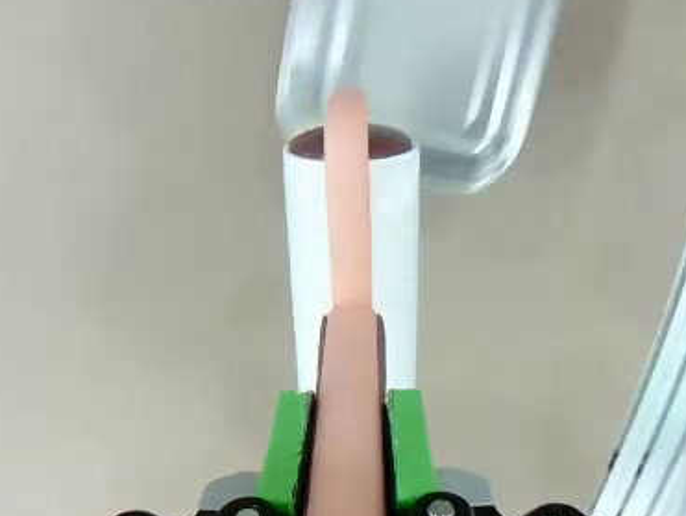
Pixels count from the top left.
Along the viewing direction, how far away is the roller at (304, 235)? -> 204 mm
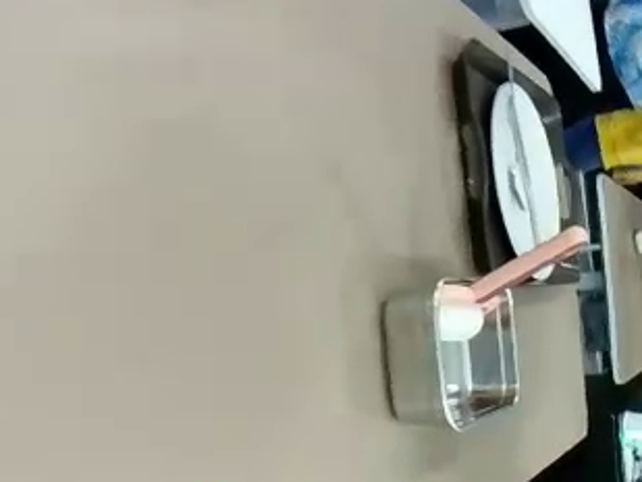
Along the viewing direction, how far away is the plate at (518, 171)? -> 940 mm
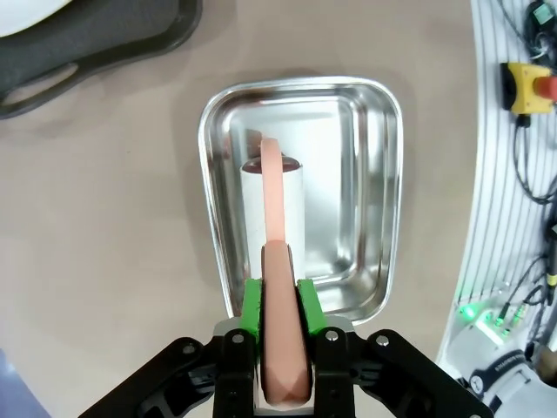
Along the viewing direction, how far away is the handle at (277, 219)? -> 172 mm
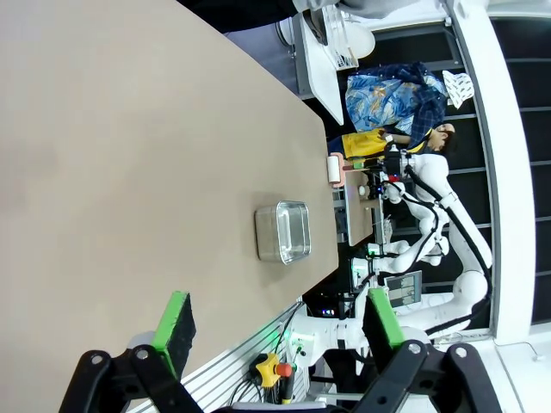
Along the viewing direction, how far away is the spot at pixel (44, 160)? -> 240 mm
